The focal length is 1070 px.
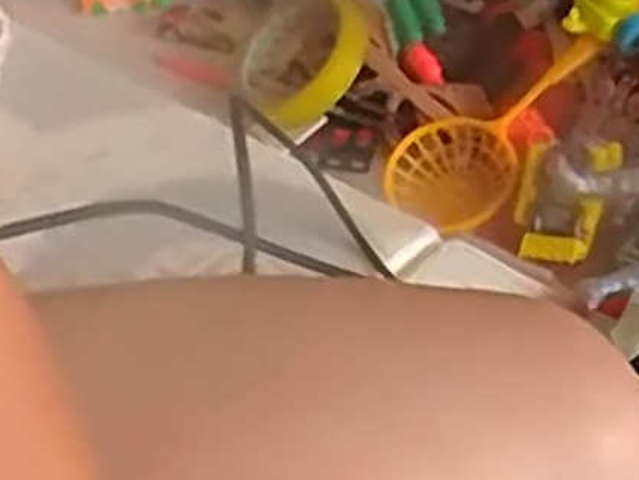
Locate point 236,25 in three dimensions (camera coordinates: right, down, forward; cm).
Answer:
(-5.4, -14.7, 76.8)

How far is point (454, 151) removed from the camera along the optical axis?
63.6cm

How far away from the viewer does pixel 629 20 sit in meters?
0.603

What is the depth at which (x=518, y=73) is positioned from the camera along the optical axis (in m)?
0.679

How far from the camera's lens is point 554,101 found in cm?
67.1

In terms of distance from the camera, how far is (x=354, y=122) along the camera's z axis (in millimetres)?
669

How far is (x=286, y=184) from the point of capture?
59.9 cm

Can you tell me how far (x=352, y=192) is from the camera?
0.609 m

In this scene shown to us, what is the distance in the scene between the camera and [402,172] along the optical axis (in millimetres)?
643

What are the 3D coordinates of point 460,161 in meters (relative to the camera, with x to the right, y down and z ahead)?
(0.084, -0.047, 0.634)

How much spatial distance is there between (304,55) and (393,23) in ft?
0.200

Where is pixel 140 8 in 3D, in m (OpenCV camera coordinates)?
(-0.123, -0.165, 0.814)

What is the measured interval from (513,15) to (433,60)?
63 millimetres

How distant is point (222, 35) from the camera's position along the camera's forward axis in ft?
2.519
